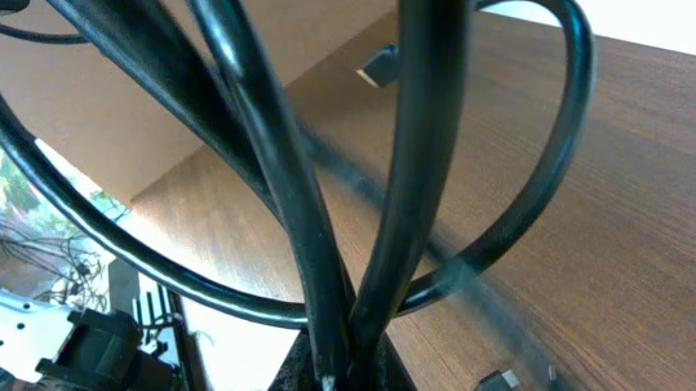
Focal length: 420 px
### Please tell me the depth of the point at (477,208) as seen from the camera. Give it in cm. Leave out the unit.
50.9

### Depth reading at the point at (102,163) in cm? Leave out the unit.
87.9

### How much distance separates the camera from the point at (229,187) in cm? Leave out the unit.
78.9

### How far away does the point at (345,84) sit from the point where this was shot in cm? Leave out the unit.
86.1

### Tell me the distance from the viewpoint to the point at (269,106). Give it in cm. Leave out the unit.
6.0

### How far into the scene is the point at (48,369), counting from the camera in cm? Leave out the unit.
36.8

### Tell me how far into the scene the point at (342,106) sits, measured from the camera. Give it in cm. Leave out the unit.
80.6

